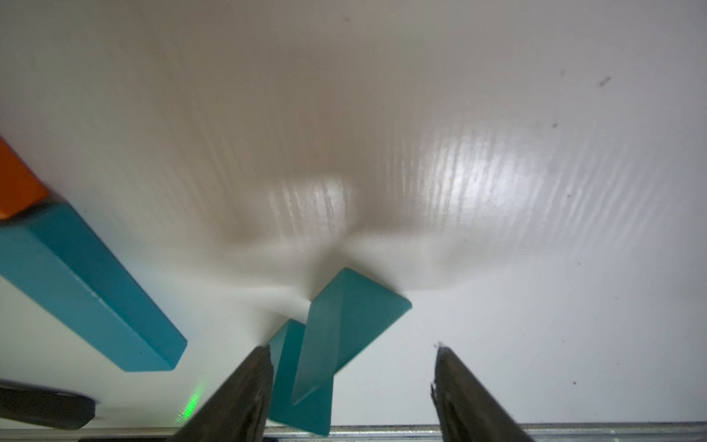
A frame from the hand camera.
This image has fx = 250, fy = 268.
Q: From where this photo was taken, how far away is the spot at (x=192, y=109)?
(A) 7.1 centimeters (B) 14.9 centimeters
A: A
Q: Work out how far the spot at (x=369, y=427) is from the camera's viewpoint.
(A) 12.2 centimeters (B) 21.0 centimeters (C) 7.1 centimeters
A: B
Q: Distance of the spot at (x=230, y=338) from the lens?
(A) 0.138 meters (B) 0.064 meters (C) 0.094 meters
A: A
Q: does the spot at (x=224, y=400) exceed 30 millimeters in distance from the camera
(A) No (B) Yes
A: B
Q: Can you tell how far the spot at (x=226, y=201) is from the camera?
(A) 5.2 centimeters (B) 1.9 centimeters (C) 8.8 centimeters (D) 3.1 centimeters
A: C
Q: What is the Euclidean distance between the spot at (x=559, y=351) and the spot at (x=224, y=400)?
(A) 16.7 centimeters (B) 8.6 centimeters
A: A
